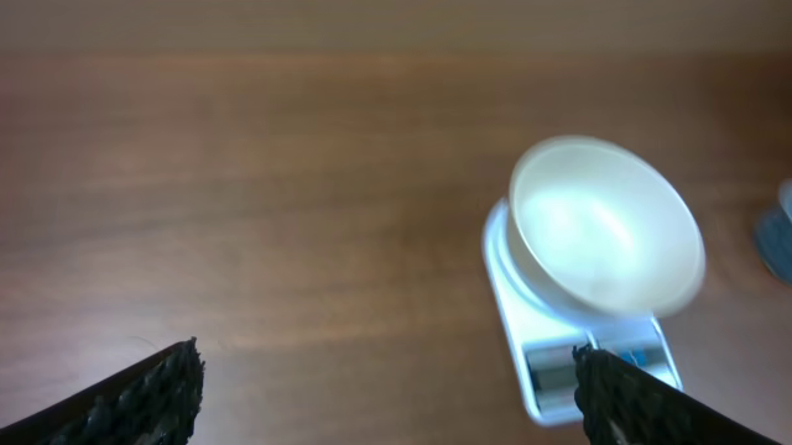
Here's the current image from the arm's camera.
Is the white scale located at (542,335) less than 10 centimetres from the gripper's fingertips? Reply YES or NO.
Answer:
NO.
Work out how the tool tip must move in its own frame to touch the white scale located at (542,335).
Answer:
13.3 centimetres right, then 17.9 centimetres down, then 21.1 centimetres forward.
